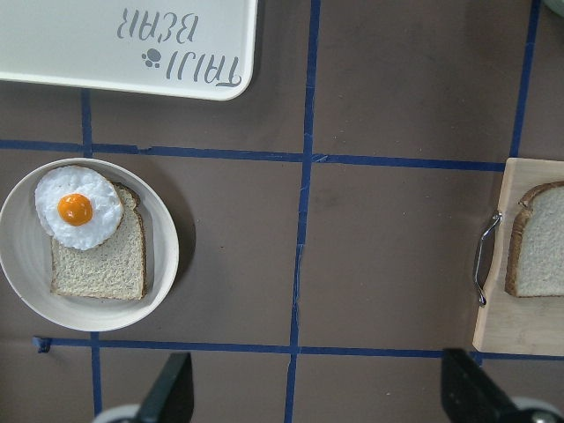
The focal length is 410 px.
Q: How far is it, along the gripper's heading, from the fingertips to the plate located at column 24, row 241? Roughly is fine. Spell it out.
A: Three hundred four millimetres.
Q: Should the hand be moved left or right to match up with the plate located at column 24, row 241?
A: Left.
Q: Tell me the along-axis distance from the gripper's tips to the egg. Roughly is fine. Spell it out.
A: Two hundred seventy-seven millimetres.
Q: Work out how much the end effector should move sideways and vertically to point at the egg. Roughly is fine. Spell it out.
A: Two hundred twenty-nine millimetres to the left, thirty-seven millimetres up.
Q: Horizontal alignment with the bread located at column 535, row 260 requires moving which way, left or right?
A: Right.
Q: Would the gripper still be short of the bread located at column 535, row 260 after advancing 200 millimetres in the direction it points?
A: Yep.
